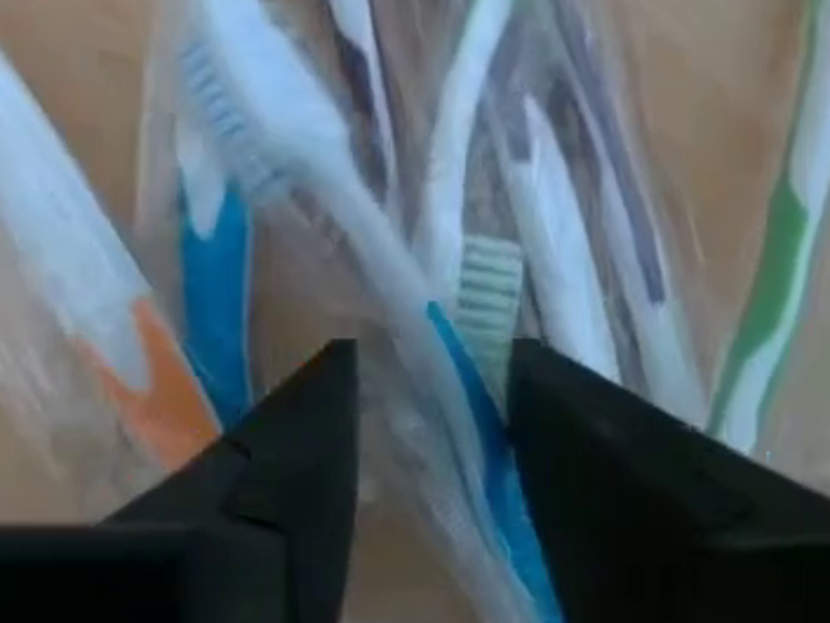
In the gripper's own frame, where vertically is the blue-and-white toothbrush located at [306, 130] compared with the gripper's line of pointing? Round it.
0.03 metres up
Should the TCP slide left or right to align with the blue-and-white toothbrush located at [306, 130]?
Left
